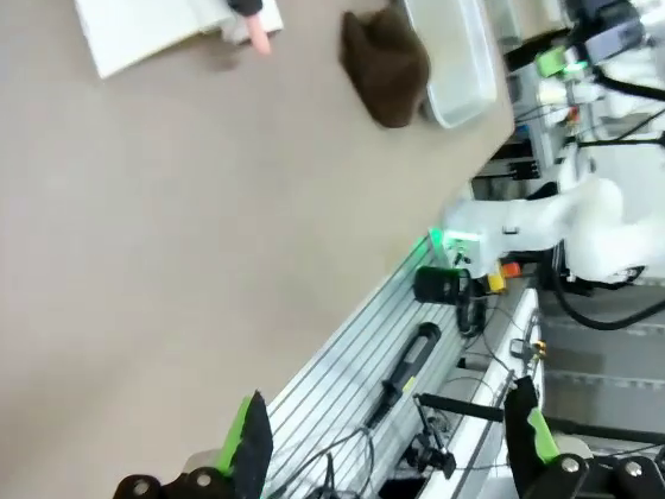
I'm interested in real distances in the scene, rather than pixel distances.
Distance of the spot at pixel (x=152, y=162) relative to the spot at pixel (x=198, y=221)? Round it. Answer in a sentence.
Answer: The distance of the spot at pixel (x=198, y=221) from the spot at pixel (x=152, y=162) is about 6 centimetres.
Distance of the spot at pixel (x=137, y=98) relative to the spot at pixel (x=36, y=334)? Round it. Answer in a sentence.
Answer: The distance of the spot at pixel (x=36, y=334) from the spot at pixel (x=137, y=98) is about 19 centimetres.
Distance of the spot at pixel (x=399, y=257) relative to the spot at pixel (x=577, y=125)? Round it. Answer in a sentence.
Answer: The distance of the spot at pixel (x=577, y=125) from the spot at pixel (x=399, y=257) is about 215 centimetres.
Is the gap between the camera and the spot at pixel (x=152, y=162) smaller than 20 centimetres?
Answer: No
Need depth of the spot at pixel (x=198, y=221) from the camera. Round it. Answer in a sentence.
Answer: The image puts the spot at pixel (x=198, y=221) at a depth of 35 centimetres.
